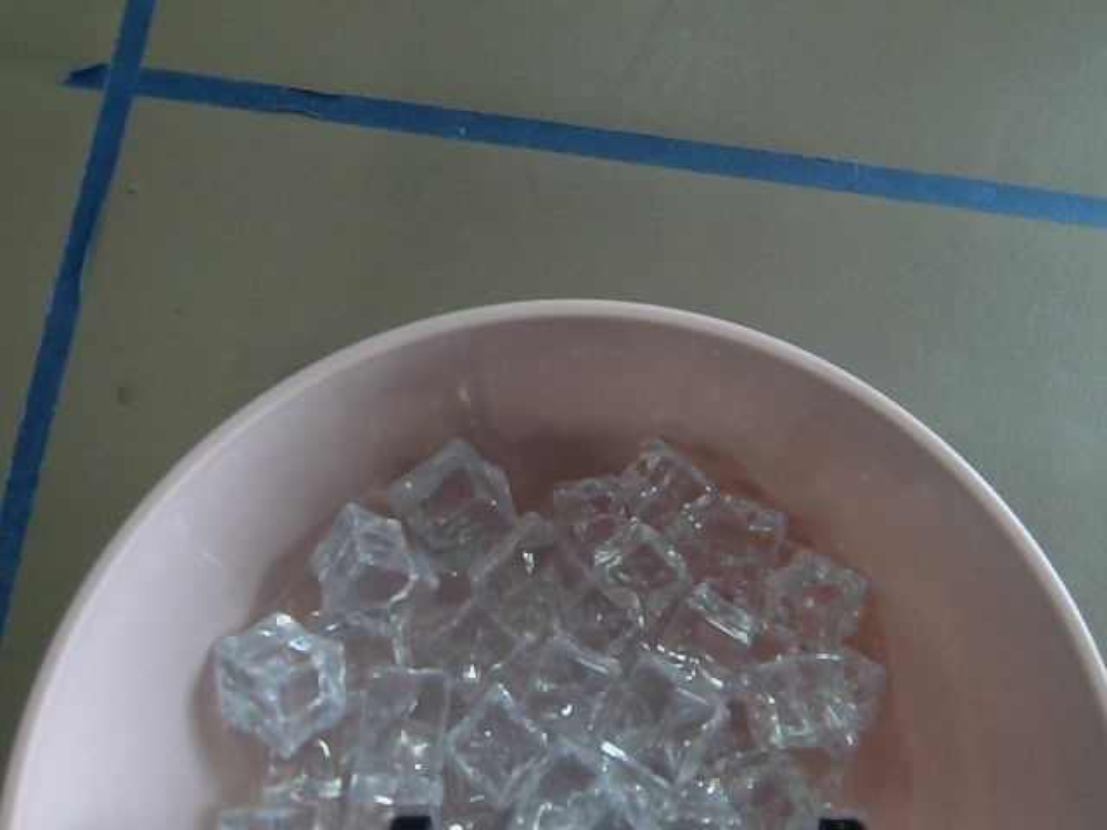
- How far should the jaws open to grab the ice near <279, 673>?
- 1.3 inches, roughly.
